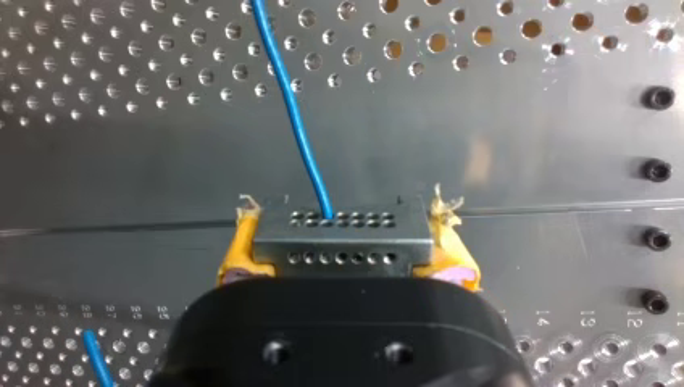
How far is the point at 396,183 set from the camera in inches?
9.68

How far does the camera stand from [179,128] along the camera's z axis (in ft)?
0.902

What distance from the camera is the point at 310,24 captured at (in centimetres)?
24.2

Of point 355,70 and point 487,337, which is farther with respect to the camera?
point 355,70

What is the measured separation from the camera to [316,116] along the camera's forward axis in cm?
24.9

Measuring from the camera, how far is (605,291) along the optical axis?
0.226 m

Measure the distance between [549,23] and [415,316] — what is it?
0.181 m

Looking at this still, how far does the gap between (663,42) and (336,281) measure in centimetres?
19.1

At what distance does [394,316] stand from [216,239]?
21.6cm

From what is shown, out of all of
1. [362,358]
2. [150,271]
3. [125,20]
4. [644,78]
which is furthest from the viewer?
[150,271]

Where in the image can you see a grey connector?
(339,223)

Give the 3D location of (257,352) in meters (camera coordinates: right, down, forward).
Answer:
(-0.013, 0.022, 0.074)

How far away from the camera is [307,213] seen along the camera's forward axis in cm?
12.6

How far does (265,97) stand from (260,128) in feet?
0.054

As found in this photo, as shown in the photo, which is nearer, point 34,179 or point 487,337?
point 487,337

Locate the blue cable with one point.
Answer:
(292, 105)

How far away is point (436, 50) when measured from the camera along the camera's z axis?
22.7 cm

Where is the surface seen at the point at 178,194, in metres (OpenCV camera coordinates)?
(-0.096, -0.007, 0.282)

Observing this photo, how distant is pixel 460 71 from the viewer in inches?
8.88
